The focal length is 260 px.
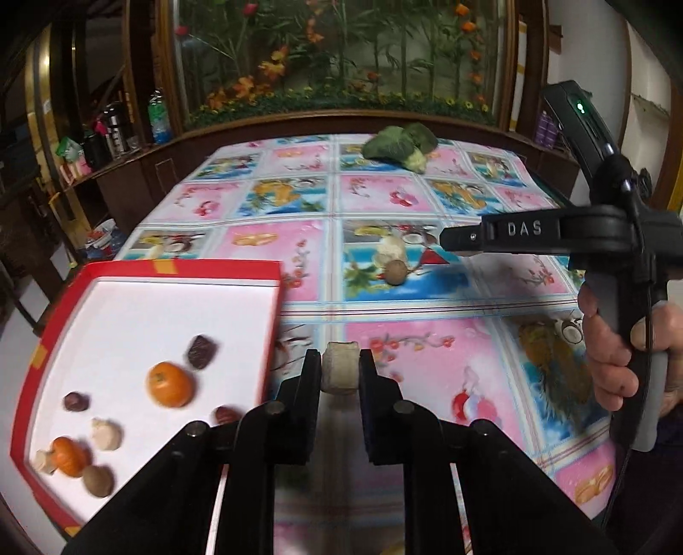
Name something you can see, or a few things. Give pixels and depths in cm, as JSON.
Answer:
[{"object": "small beige chunk", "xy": [340, 374], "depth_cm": 11.1}, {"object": "red tray", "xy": [273, 273], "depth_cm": 22.0}]

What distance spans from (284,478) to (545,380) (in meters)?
0.21

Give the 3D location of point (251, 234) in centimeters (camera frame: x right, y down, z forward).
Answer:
(-10.4, -6.5, 29.6)

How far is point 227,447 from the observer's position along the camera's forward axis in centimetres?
6.5

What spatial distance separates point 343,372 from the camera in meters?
0.11

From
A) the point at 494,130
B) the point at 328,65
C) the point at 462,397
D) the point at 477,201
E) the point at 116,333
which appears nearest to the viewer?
the point at 462,397

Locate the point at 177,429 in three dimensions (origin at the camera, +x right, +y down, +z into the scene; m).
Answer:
(-0.108, 0.094, 0.134)

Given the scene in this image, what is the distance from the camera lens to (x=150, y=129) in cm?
97.0

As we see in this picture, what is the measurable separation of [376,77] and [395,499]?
1469 mm

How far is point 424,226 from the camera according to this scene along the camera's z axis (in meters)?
0.30

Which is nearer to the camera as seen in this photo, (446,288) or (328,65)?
(446,288)

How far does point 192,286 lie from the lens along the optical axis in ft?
0.74

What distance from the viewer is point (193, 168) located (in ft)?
3.89

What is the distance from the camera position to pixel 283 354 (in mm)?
187

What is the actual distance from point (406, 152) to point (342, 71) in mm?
997

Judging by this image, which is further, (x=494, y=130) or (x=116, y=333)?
(x=494, y=130)

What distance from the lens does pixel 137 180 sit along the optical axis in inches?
40.38
